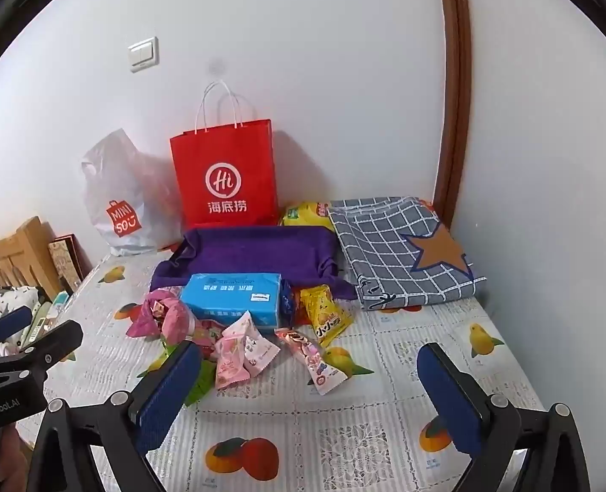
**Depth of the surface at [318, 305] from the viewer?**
Around 14 in

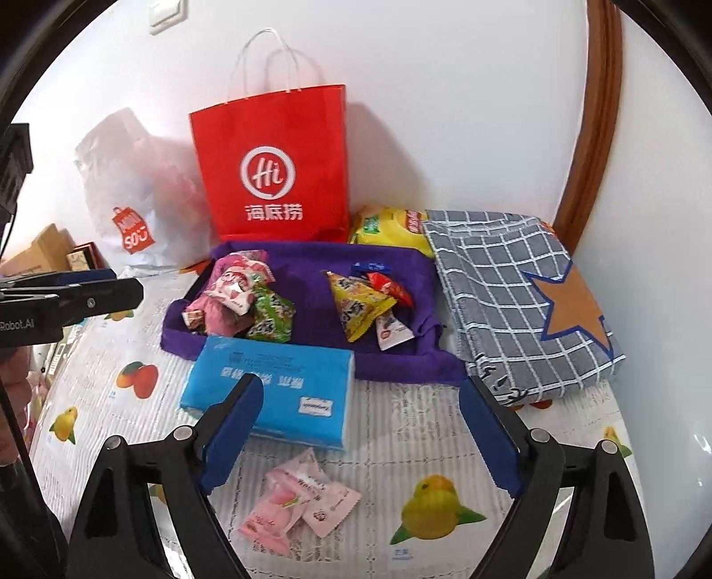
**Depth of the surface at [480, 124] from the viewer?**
Around 15 in

